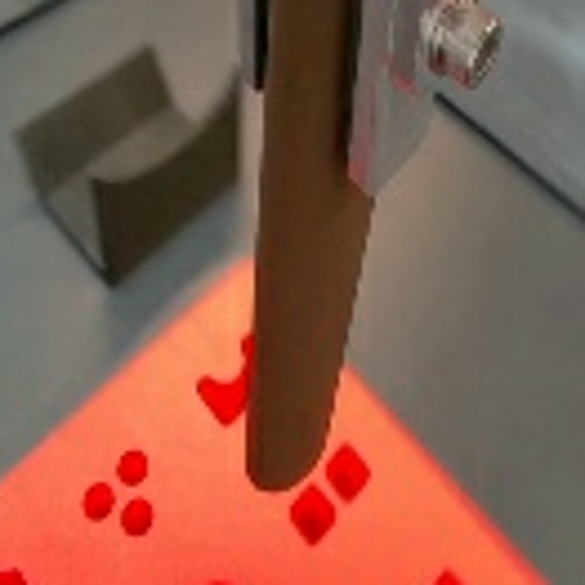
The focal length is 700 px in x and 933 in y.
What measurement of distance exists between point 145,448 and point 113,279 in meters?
0.131

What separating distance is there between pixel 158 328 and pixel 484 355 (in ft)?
0.693

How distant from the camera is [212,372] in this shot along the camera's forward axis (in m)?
0.378

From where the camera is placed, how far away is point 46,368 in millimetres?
431

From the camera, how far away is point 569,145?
1.736ft

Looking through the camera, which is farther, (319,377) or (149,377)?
(149,377)

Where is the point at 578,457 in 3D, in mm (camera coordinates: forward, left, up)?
(426, -172, -74)

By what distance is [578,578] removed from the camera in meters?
0.390

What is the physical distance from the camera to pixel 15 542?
32.7 centimetres

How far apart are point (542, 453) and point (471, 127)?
22.5 centimetres

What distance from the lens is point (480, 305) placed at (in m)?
0.479

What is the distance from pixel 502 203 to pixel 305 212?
1.337 feet

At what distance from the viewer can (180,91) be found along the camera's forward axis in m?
0.564

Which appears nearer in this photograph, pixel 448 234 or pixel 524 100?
pixel 448 234

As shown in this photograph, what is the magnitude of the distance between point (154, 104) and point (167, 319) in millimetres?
150

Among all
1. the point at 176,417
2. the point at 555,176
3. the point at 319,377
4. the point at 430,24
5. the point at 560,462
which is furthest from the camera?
the point at 555,176

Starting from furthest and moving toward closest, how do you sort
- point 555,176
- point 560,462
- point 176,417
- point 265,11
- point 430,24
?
point 555,176 > point 560,462 > point 176,417 > point 265,11 > point 430,24

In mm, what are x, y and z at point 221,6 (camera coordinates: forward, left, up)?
(626, 65, 195)

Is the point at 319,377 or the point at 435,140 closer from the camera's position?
the point at 319,377

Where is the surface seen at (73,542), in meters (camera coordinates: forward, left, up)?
(0.329, 0.102, -0.087)

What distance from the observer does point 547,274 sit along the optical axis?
0.496 m

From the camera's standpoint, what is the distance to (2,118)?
21.07 inches

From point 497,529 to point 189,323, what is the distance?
19.4 centimetres
